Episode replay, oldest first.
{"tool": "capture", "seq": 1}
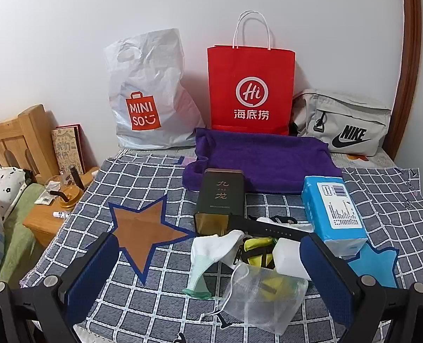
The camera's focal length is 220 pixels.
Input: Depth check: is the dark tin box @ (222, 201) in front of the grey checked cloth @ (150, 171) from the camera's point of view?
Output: Yes.
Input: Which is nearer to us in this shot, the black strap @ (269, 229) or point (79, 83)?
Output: The black strap @ (269, 229), it seems.
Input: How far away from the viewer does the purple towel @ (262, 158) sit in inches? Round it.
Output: Depth: 22 in.
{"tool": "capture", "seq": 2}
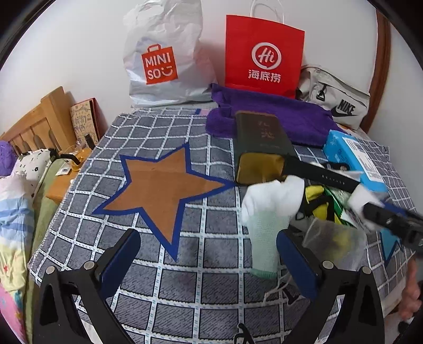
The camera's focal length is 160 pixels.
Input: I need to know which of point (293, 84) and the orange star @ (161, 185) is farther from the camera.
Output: Point (293, 84).
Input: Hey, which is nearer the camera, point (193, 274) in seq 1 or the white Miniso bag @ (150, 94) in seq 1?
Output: Closer: point (193, 274) in seq 1
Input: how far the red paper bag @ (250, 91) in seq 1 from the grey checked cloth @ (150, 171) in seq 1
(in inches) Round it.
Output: Somewhere around 13 in.
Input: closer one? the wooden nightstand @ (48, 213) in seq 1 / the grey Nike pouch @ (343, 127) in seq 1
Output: The grey Nike pouch is nearer the lens.
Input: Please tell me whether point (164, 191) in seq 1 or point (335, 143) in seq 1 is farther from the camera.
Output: Probably point (335, 143) in seq 1.
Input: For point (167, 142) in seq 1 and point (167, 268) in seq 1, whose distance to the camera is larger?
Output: That would be point (167, 142) in seq 1.
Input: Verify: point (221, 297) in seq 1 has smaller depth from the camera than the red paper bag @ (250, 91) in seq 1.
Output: Yes.
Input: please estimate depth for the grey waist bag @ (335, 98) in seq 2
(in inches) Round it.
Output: Roughly 14 in.
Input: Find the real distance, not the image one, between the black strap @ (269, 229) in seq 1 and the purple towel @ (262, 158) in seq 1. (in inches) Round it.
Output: I get 11 in.
